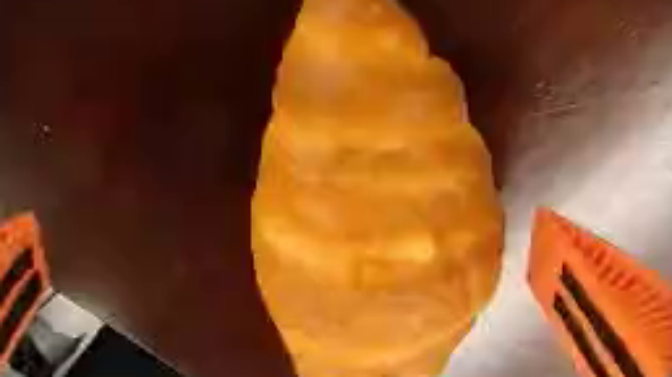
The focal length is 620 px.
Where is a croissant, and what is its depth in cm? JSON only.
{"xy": [375, 210], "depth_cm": 14.8}
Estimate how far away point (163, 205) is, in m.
0.198
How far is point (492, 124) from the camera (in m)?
0.183
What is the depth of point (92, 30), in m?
0.178
